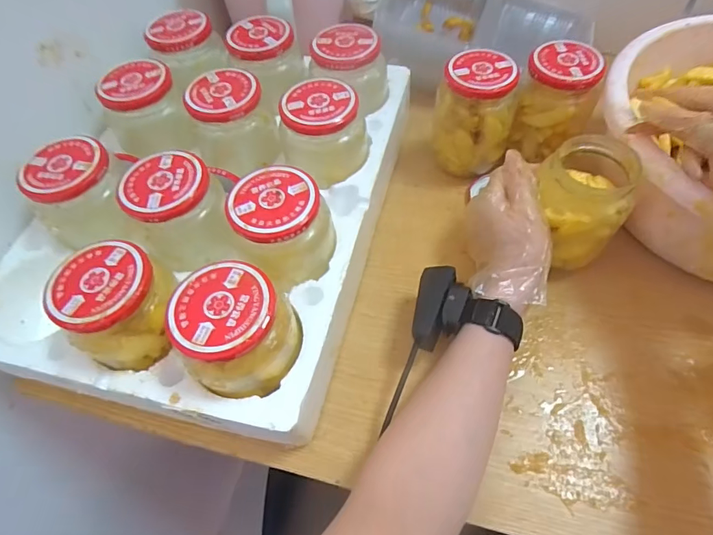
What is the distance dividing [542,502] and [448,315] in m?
0.16

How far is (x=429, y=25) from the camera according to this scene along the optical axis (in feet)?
1.94

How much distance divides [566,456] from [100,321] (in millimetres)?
357

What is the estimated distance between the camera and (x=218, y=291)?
0.29 meters

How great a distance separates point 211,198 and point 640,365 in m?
0.40

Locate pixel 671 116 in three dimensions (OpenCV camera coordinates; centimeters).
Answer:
(23.6, -11.3, 32.0)

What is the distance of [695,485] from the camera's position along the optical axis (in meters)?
0.32

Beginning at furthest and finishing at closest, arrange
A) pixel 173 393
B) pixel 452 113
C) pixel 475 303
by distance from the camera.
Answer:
1. pixel 452 113
2. pixel 475 303
3. pixel 173 393

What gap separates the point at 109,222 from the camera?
393mm

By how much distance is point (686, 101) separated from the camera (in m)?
0.33

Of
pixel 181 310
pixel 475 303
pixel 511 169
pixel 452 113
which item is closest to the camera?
pixel 181 310

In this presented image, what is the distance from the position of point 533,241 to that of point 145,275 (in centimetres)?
29.9

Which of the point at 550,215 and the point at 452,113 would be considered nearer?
the point at 550,215

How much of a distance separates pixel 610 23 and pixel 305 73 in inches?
20.92

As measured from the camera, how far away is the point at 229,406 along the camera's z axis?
0.31 meters

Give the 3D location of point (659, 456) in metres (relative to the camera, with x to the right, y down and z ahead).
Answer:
(0.242, 0.151, 0.337)

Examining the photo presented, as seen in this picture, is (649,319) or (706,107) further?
(649,319)

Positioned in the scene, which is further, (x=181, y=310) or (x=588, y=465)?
(x=588, y=465)

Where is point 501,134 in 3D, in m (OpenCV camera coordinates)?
(0.149, -0.136, 0.443)

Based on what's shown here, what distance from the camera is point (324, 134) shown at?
38.7 cm

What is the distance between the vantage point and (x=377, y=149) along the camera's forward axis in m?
0.43

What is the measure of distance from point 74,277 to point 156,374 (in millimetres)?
89

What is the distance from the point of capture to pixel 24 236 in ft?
1.33
